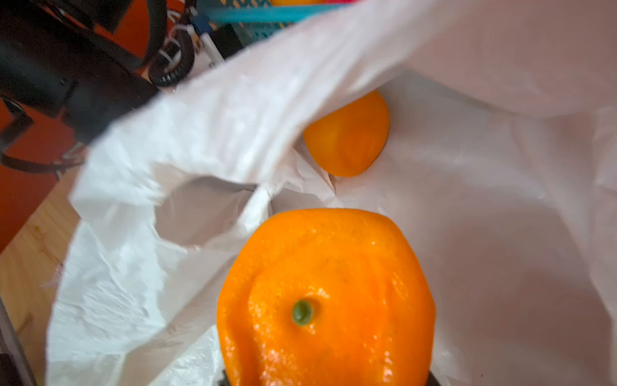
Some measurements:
what is the distance from camera to pixel (27, 36) minus the distance to pixel (323, 305) 10.3 centimeters
Depth ordering question: pixel (57, 48) in front of pixel (371, 323) relative to the camera? No
Looking at this photo, what's the depth of pixel (534, 367)? 15.5 centimeters
Give me the depth of the orange fruit at (325, 328). 7.3 centimeters
Tell me which of pixel (49, 211) and pixel (390, 247) sits nearer to the lens. Pixel (390, 247)
Q: distance between the orange fruit at (325, 328) and pixel (57, 48)? 22.3 centimeters
